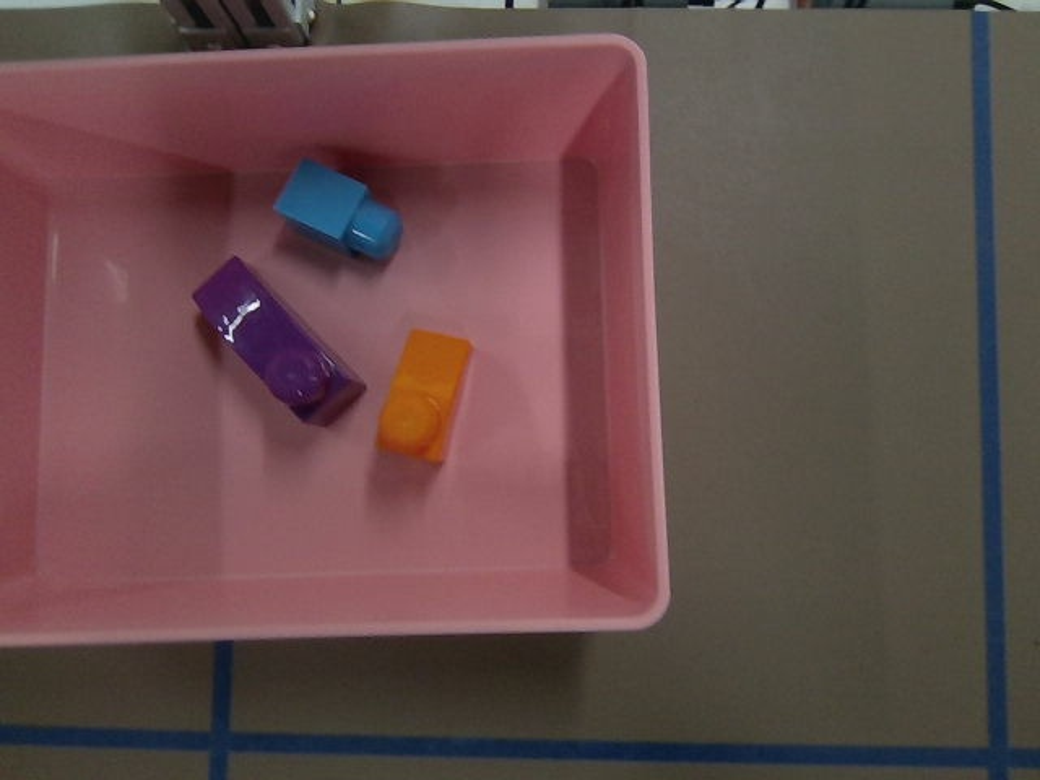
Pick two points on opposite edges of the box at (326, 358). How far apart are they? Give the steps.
True span ≈ 23.9 cm
Edge pixels: (318, 50), (334, 635)
Apparent span = √((334 - 318)² + (635 - 50)²) = 585 px
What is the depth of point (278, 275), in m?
0.407
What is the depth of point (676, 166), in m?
0.409
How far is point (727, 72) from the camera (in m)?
0.415
